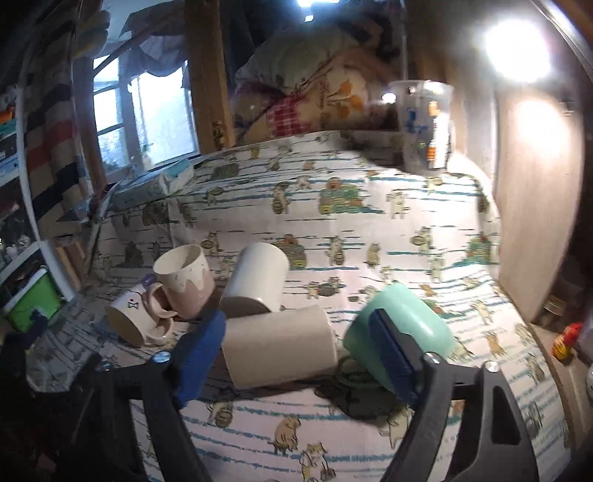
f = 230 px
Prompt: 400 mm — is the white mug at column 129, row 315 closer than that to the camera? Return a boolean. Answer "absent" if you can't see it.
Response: true

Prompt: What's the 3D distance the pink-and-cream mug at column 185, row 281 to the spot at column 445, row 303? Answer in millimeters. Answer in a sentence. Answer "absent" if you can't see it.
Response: As the crow flies, the pink-and-cream mug at column 185, row 281 to the spot at column 445, row 303 is 378 mm.

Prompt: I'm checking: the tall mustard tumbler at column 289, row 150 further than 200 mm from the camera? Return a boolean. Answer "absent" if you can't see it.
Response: absent

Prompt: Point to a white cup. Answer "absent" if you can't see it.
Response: column 257, row 274

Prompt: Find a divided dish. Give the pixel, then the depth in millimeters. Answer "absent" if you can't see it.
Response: absent

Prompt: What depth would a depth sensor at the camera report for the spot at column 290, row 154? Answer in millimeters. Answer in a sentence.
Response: The camera depth at the spot at column 290, row 154 is 466 mm.

